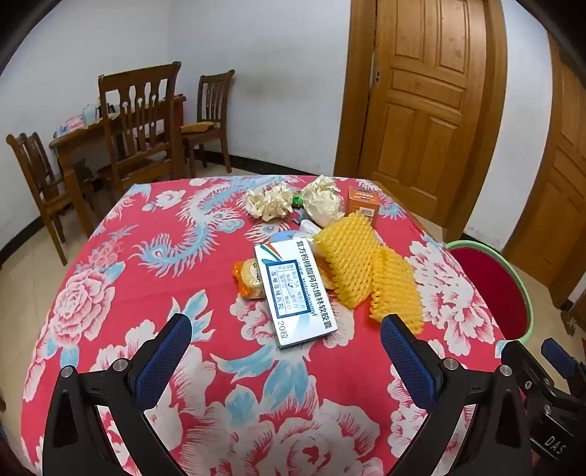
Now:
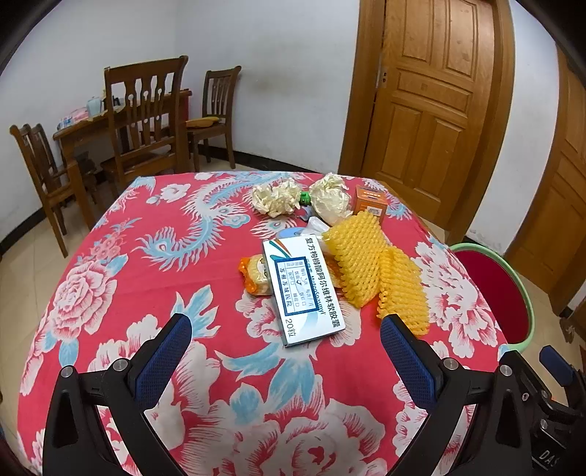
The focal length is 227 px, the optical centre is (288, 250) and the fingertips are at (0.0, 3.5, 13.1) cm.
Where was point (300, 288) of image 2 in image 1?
[291, 291]
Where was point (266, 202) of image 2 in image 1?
[259, 206]
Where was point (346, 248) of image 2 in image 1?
[336, 250]
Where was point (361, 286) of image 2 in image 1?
[353, 287]
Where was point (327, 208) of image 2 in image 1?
[319, 210]
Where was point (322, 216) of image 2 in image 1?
[314, 219]
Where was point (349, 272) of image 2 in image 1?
[341, 273]
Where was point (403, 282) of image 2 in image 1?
[396, 282]
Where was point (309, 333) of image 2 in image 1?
[301, 334]
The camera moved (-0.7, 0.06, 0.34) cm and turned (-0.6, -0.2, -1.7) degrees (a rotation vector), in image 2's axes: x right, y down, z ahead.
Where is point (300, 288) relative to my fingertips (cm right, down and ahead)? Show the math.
In image 1: (291, 291)
Lens distortion: small
With the camera's turn undone = (291, 291) rotated by (0.6, 0.2, 1.7) degrees = (291, 289)
Disparity in x = 291 - 300 = -9 px, too small to triangulate
Depth by eye ~ 18.0 cm
Right of the camera = (x - centre x) * depth / focal length = (300 - 288) * 18.0 / 227 = 1.0 cm
Down from the camera = (y - centre y) * depth / focal length = (288 - 250) * 18.0 / 227 = 3.0 cm
Offset = (right, down, depth) - fingertips = (1.0, 3.0, 18.0) - (0.0, 3.5, 13.1) = (1.0, -0.5, 4.9) cm
Between the fingers? no
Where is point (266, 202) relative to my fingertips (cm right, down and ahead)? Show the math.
In image 1: (259, 206)
Lens distortion: small
With the camera's turn undone = (259, 206) rotated by (0.6, 0.2, 1.7) degrees = (261, 203)
Disparity in x = 261 - 266 = -5 px, too small to triangulate
Depth by eye ~ 30.1 cm
Right of the camera = (x - centre x) * depth / focal length = (266 - 288) * 30.1 / 227 = -2.9 cm
Down from the camera = (y - centre y) * depth / focal length = (202 - 250) * 30.1 / 227 = -6.4 cm
Offset = (right, down, depth) - fingertips = (-2.9, -6.4, 30.1) - (0.0, 3.5, 13.1) = (-2.9, -9.9, 17.0) cm
Between the fingers? no
